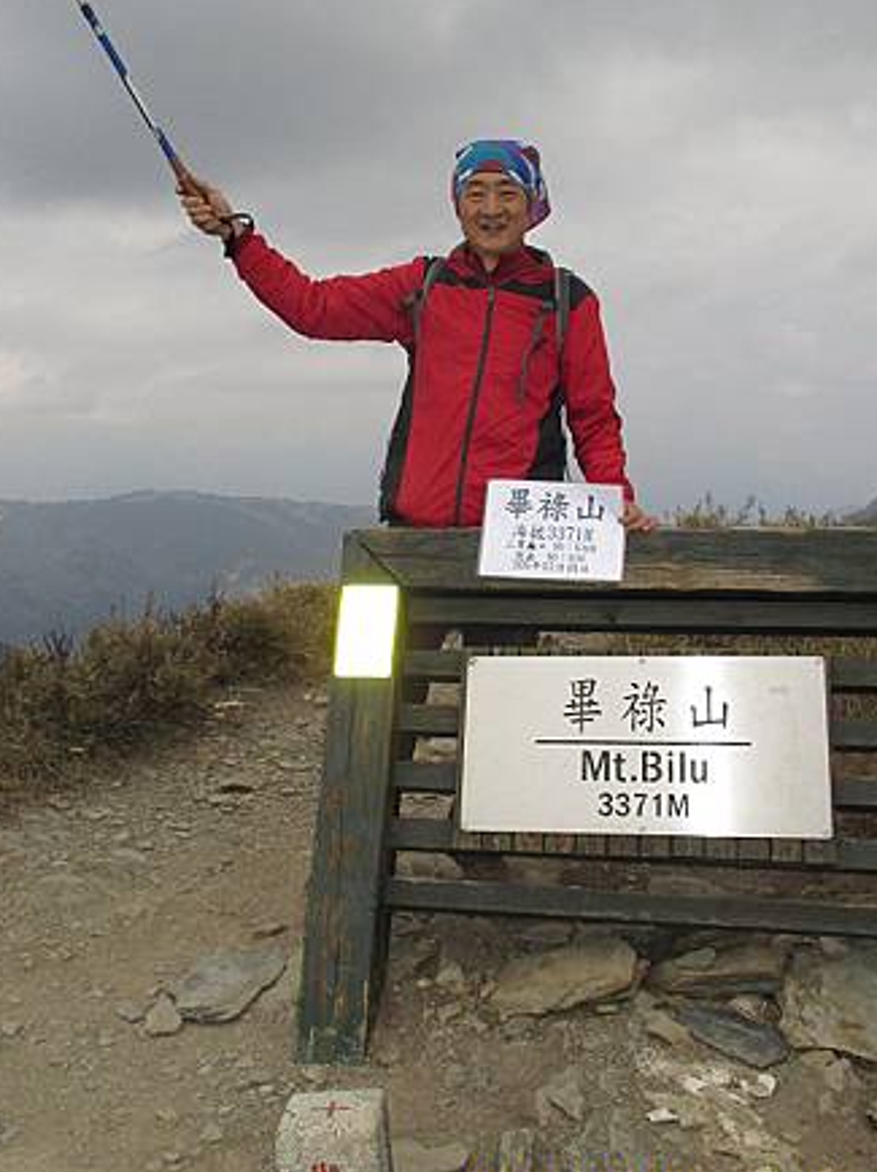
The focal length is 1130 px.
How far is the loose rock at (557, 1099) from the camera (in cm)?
341.2
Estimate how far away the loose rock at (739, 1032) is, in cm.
364.3
